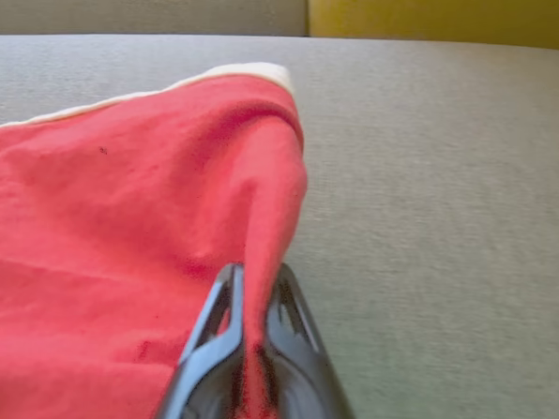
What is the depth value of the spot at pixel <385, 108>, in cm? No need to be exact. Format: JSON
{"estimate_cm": 30}

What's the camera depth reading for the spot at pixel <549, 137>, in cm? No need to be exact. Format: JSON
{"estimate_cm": 29}

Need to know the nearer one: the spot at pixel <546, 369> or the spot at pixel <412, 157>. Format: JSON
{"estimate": "spot at pixel <546, 369>"}

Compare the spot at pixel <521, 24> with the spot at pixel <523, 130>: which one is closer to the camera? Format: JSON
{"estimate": "spot at pixel <523, 130>"}

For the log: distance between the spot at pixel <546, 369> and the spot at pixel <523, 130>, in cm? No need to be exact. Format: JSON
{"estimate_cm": 16}

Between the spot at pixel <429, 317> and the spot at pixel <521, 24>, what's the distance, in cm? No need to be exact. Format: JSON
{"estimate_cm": 34}

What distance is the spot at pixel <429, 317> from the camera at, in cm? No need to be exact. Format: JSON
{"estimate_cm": 20}

